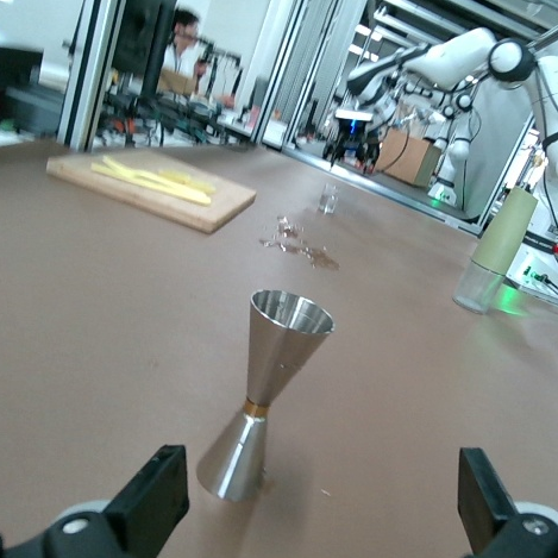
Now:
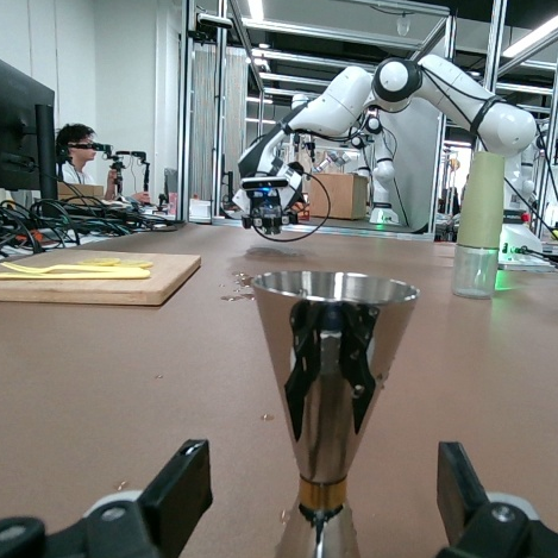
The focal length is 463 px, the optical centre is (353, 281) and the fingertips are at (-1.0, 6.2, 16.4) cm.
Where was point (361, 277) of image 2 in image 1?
[311, 308]
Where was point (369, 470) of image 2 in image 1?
[301, 408]
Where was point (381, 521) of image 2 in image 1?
[293, 440]
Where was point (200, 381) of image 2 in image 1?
[219, 309]
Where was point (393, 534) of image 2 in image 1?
[297, 450]
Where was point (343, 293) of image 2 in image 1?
[295, 320]
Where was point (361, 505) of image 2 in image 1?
[283, 425]
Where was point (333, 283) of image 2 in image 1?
[294, 310]
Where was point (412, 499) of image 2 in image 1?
[322, 438]
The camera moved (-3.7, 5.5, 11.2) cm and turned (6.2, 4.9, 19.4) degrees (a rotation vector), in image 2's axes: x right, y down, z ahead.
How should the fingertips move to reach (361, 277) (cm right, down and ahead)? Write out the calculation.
Same point in image 1: (311, 308)
Lens distortion: small
With the camera's turn undone = (311, 308) rotated by (-6.2, -4.9, -19.4) degrees = (291, 378)
Shift in y = 378 − 277 = 101 px
Pixels from centre = 378 − 281 = 97 px
Depth = (focal length × move down − pixels from centre × move ahead) ÷ shift = (463 × 5.5 − 97 × 11.2) ÷ 101 = (2546.5 − 1086.4) ÷ 101 = 1460.1 ÷ 101 = 14.5 cm
Right of the camera = (x − centre x) × depth ÷ focal length = (361 − 353) × 14.5 ÷ 463 = 0.3 cm
Down from the camera = (y − centre y) × depth ÷ focal length = (277 − 281) × 14.5 ÷ 463 = -0.1 cm
From the fingertips = (right, down, depth) − fingertips = (0.3, -0.1, 14.5) − (-1.0, 6.2, 16.4) = (1.3, -6.3, -1.9) cm
Between the fingers? no
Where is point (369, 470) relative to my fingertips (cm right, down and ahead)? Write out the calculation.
Same point in image 1: (301, 408)
Lens distortion: small
With the camera's turn undone = (301, 408) rotated by (-6.2, -4.9, -19.4) degrees = (315, 482)
Shift in x = 315 − 369 = -54 px
Pixels from centre = 315 − 353 = -38 px
Depth = (focal length × move right − pixels from centre × move ahead) ÷ shift = (463 × (-3.7) − (-38) × 11.2) ÷ (-54) = (-1713.1 − (-425.6)) ÷ (-54) = -1287.5 ÷ (-54) = 23.8 cm
Right of the camera = (x − centre x) × depth ÷ focal length = (369 − 353) × 23.8 ÷ 463 = 0.8 cm
Down from the camera = (y − centre y) × depth ÷ focal length = (470 − 281) × 23.8 ÷ 463 = 9.7 cm
From the fingertips = (right, down, depth) − fingertips = (0.8, 9.7, 23.8) − (-1.0, 6.2, 16.4) = (1.8, 3.5, 7.4) cm
Between the fingers? no
